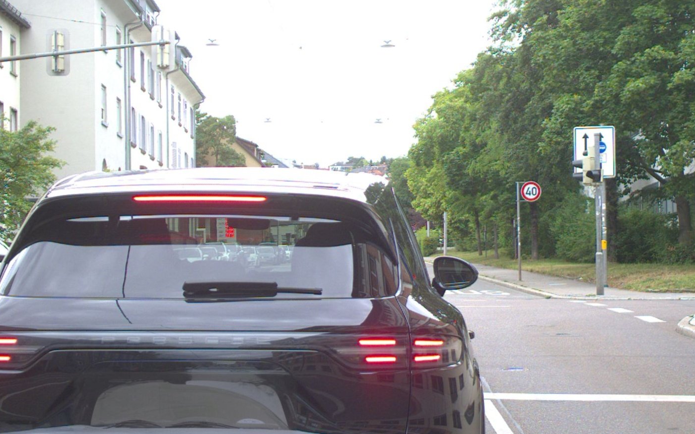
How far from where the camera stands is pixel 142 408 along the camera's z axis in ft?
17.5

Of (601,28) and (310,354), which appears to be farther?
(601,28)

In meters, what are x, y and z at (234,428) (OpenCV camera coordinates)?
(-0.35, 0.65, 5.31)

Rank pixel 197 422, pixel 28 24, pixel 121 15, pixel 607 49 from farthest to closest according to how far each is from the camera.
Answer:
pixel 121 15 > pixel 28 24 > pixel 607 49 > pixel 197 422

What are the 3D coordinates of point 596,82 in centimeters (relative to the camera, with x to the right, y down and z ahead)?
(639, -343, 4346)

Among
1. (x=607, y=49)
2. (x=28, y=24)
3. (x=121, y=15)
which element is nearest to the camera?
(x=607, y=49)

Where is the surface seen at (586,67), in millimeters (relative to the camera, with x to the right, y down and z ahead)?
(6294, -3928, 44694)

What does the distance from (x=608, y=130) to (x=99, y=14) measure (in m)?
32.5

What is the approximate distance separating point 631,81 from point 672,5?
219cm

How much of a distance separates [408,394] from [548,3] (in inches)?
1825

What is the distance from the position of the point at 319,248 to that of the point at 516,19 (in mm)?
48053

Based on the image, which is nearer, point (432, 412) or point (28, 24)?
point (432, 412)

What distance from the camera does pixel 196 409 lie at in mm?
5301

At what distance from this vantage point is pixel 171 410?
529 centimetres

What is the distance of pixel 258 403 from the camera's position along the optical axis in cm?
531

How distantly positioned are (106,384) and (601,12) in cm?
3950

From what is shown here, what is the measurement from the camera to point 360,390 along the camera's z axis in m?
5.37

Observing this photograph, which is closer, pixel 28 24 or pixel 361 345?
pixel 361 345

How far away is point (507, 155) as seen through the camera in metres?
62.0

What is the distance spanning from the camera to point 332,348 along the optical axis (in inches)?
209

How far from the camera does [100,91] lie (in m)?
68.8

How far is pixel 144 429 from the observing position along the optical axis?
17.3ft

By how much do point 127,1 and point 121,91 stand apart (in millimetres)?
3861
